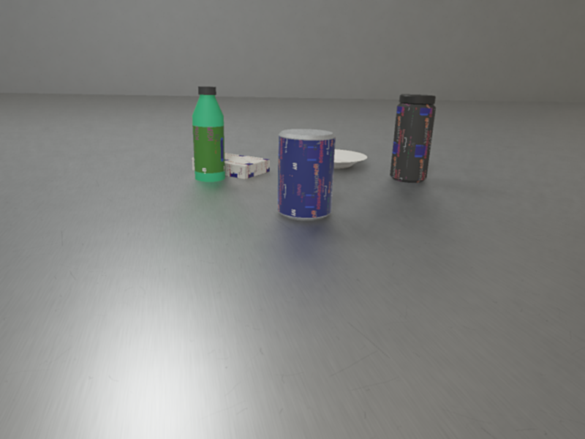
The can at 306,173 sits 53.2 cm from the camera.
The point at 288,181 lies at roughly 54.3 cm from the camera.
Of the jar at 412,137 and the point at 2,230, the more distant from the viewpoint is the jar at 412,137.
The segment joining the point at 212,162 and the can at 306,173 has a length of 25.4 cm.
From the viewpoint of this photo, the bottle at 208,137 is 71.5 cm away.
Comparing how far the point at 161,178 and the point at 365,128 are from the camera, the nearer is the point at 161,178.
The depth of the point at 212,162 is 73.0 cm.
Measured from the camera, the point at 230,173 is 77.6 cm away.
